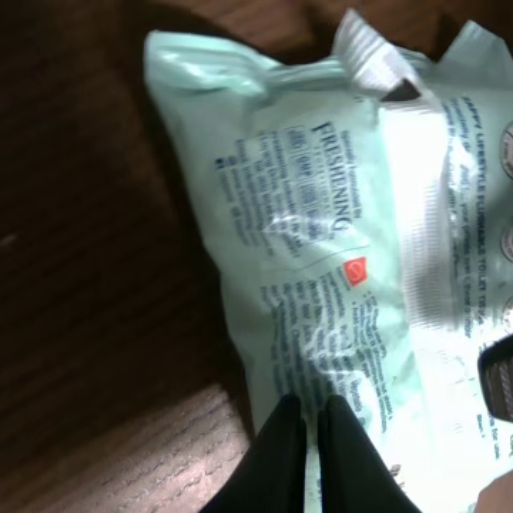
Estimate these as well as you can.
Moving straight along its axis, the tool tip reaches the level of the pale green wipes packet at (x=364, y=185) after 1 cm.
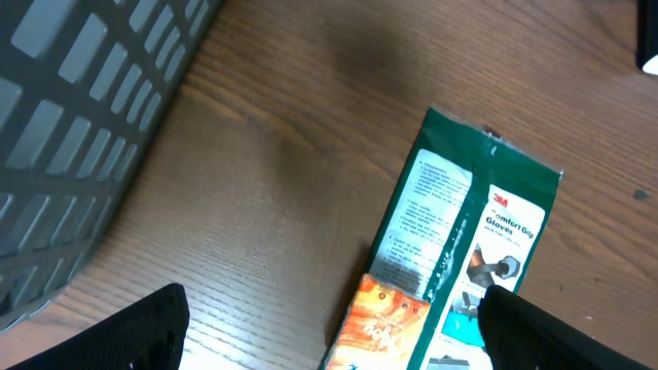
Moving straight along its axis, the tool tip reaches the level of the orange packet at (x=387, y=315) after 10 cm.
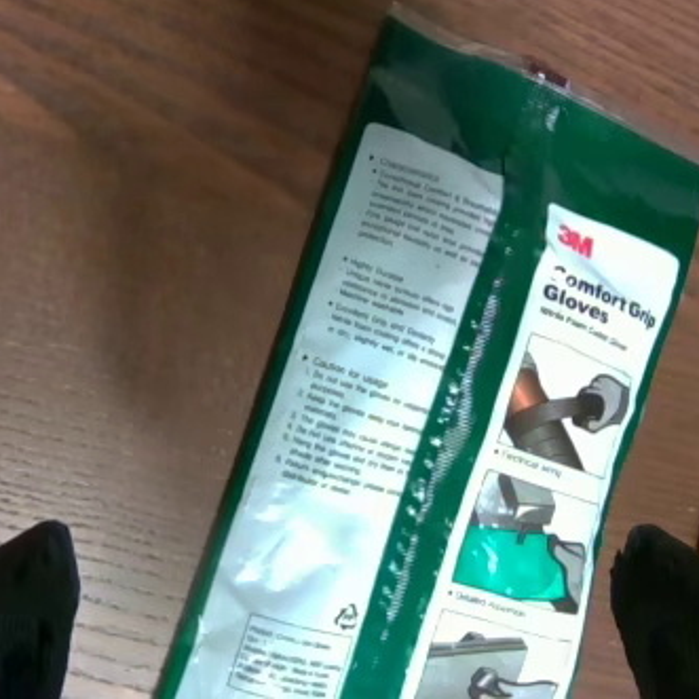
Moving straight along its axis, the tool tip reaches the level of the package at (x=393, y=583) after 9 cm.
